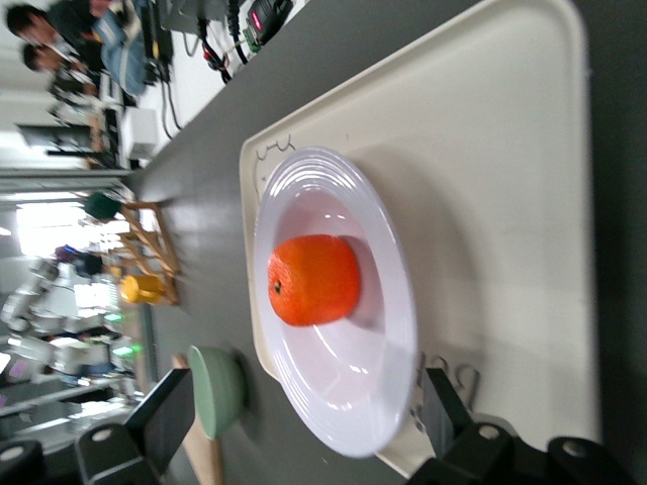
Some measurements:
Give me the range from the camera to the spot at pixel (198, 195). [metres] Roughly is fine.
0.68m
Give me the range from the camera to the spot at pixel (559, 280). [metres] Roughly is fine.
0.17m
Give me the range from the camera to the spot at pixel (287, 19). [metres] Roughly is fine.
0.38m
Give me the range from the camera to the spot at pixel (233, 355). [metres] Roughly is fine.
0.60m
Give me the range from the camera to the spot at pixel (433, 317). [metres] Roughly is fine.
0.24m
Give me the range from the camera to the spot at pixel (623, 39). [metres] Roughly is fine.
0.15m
